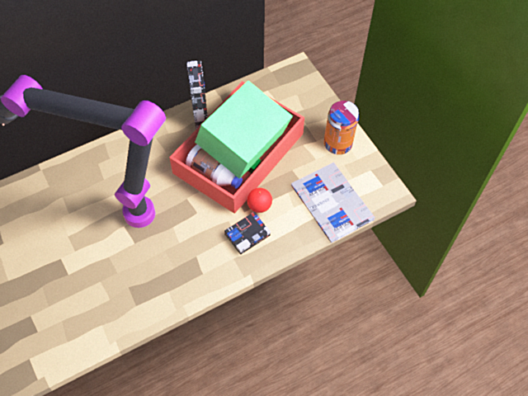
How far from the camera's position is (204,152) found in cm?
174.0

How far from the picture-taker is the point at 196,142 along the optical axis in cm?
171.9

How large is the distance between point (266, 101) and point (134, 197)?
0.408 meters

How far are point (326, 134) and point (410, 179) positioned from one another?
594mm

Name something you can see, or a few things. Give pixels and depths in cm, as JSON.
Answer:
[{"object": "box", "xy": [197, 92], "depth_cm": 172.0}, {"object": "bottle", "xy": [211, 168], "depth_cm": 172.3}]

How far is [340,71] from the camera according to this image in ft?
10.381

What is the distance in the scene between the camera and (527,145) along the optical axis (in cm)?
297.4

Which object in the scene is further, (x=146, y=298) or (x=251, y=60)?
(x=251, y=60)

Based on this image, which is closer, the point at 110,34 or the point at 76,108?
the point at 76,108

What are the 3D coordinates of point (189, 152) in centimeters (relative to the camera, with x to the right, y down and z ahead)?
(-19.2, -11.8, 179.2)

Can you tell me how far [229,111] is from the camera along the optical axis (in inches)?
66.51

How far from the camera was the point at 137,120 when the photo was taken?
4.256 ft

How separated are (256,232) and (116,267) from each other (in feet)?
1.124

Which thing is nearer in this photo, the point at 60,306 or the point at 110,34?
the point at 60,306

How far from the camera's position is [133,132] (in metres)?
1.308

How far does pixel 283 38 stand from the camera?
10.691 feet

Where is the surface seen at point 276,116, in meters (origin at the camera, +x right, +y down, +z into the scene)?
(0.032, -0.201, 1.721)

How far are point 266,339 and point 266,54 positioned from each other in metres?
1.351
